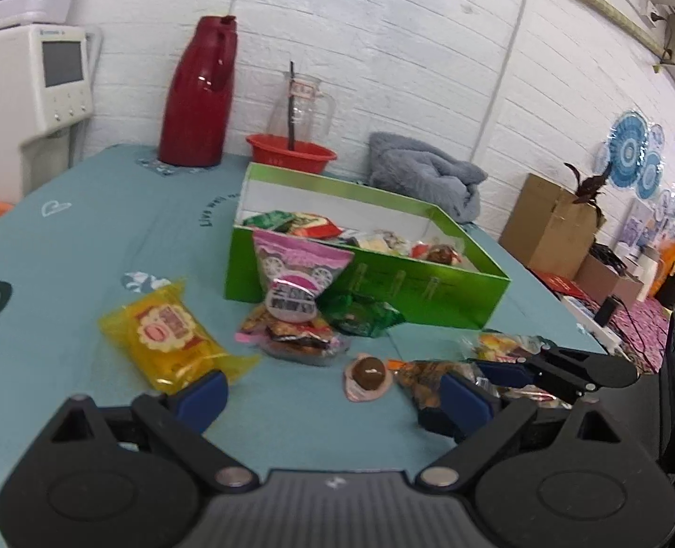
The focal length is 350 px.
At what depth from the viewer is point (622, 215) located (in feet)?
3.476

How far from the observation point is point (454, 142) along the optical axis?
2.682 ft

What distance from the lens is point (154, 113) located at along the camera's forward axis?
0.640 meters

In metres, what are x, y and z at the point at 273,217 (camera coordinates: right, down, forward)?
(-0.057, -0.051, 0.308)

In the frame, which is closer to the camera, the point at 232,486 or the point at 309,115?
the point at 232,486

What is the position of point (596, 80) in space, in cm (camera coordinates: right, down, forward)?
(81.2, -62.6, 75.1)

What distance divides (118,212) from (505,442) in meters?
0.450

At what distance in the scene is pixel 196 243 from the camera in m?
0.357

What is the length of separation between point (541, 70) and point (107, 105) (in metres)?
1.100

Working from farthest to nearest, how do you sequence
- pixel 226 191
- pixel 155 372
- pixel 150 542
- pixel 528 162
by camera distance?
pixel 528 162, pixel 226 191, pixel 155 372, pixel 150 542

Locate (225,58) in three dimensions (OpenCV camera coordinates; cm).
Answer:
(-20.1, -39.2, 52.5)

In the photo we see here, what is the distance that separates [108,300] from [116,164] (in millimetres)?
414

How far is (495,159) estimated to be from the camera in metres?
0.857

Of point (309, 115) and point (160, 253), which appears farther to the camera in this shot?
point (309, 115)

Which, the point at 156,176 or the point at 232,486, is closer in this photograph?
the point at 232,486

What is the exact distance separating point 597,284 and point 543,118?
1.734 feet

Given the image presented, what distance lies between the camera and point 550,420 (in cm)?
7.6

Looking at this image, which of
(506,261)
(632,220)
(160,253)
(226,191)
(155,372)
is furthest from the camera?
(632,220)

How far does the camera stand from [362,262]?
29.1cm

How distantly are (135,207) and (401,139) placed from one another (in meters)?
0.580

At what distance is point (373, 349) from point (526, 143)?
0.868 m

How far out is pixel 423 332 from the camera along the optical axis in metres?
0.332

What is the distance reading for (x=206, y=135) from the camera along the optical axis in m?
0.587
